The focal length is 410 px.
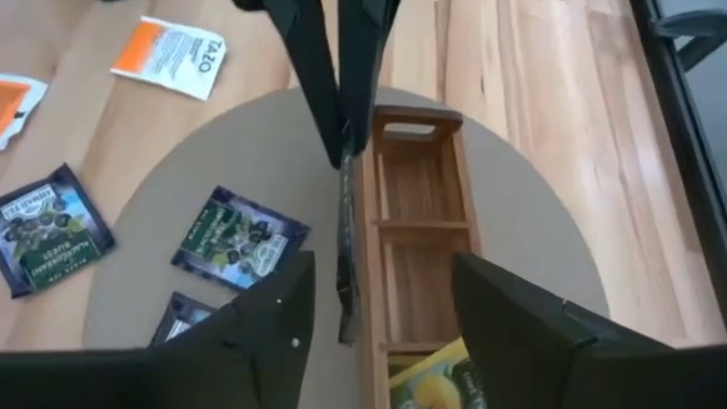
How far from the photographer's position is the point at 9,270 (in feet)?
0.825

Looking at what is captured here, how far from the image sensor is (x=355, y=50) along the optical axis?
0.354 ft

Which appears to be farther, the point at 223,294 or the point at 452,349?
the point at 223,294

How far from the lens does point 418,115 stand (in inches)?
11.15

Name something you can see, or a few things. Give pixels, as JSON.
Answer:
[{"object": "long wooden tray", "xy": [417, 222]}]

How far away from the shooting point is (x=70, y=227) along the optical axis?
26.8 cm

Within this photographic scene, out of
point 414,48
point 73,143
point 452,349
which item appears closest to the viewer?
point 452,349

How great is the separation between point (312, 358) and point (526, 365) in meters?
0.219

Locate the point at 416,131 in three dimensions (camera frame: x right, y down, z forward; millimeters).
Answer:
(41, -56, 316)

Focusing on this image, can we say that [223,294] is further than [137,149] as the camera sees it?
No

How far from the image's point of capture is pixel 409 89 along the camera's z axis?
0.377 meters

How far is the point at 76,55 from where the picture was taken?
1.058 ft

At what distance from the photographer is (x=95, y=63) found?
1.059 ft

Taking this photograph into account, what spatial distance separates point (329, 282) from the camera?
0.958 feet

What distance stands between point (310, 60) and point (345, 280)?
5.9 centimetres

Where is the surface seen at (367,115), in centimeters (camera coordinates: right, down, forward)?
(0.1, -2.4, 11.0)

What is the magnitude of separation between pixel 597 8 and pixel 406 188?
0.362 m

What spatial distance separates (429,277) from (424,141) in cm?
10.3
